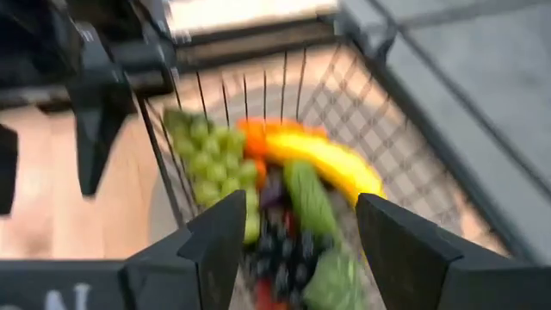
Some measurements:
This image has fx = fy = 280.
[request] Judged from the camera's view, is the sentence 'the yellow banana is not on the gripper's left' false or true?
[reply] true
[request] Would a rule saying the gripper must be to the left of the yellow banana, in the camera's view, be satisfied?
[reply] yes
